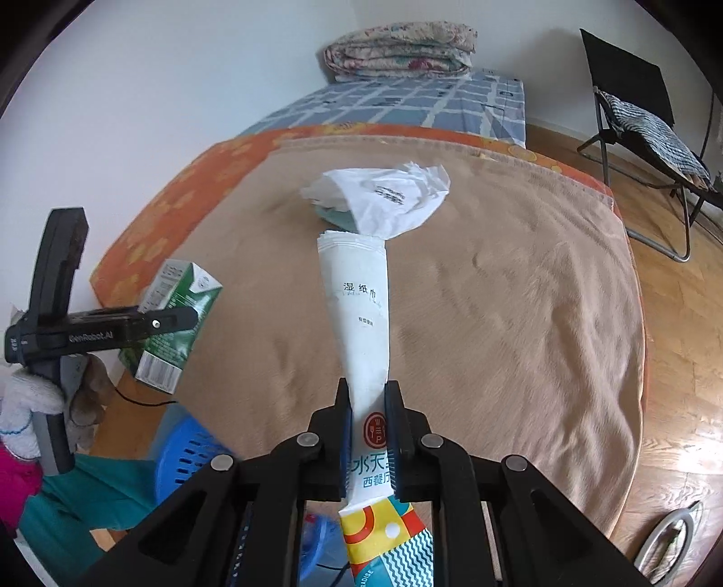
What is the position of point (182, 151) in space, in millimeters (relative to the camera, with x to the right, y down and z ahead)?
(-631, -563, 694)

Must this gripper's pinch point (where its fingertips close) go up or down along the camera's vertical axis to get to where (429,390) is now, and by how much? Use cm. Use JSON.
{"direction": "down", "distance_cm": 2.6}

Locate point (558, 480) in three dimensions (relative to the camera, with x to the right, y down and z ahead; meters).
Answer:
(0.159, 0.137, 0.154)

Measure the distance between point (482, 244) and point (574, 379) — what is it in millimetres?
172

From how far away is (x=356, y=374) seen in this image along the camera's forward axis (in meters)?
0.108

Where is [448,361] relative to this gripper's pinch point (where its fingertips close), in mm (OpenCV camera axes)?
(69, 4, 94)

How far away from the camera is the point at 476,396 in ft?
0.669

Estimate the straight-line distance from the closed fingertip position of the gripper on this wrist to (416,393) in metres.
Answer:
0.099

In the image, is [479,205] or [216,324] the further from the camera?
[479,205]

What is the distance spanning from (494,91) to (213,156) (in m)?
1.069

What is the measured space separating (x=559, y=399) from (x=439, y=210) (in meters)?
0.249

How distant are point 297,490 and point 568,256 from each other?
0.338m

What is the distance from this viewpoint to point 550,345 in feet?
0.699

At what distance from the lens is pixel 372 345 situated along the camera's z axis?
0.381 feet

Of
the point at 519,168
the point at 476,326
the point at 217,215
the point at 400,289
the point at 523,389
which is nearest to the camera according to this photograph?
the point at 523,389

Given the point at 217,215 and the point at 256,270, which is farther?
the point at 217,215

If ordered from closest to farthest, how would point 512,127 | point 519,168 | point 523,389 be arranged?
point 523,389, point 519,168, point 512,127

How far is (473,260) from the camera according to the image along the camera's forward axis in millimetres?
271

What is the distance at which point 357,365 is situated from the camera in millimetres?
110

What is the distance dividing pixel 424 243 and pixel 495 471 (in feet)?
0.849

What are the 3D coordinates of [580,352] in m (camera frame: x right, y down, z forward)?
(0.200, 0.036, 0.197)

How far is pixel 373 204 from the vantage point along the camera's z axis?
0.859ft

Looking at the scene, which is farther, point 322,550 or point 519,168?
point 519,168

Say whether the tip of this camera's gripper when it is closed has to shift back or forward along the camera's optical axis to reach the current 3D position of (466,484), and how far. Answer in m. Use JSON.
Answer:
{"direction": "back", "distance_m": 0.071}

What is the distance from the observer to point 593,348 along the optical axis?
198 mm

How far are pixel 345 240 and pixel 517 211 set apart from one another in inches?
11.25

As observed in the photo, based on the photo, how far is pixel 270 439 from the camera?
21.4 cm
